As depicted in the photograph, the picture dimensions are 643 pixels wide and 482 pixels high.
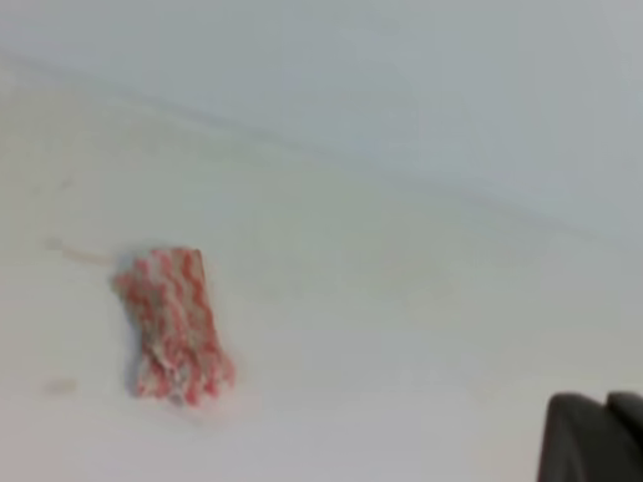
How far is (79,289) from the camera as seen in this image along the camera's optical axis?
1.582 feet

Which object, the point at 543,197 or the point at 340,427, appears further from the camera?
the point at 543,197

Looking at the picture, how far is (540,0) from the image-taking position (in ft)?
1.85

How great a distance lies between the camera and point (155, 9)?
1.992ft

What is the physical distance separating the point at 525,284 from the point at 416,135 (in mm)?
153

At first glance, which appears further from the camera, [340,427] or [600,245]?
[600,245]

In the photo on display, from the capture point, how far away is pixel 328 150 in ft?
2.18

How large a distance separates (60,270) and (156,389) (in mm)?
112

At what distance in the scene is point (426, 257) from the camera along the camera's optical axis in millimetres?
608

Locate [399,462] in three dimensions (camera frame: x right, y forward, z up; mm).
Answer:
(47, 463, -135)

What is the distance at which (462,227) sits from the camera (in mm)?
651

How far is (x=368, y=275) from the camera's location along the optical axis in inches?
22.52

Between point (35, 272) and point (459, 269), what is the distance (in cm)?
32.0

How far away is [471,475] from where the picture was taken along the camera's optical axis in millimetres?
472

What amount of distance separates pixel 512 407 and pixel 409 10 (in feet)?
0.98

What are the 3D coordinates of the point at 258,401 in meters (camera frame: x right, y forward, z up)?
(-0.039, 0.462, -0.099)

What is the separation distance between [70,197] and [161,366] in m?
0.17

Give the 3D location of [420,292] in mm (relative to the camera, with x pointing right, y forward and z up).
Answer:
(75, 576, -39)

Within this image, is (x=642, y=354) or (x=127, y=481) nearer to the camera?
(x=127, y=481)

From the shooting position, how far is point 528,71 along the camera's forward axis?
602 millimetres

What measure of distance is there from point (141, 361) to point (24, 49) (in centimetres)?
33.1
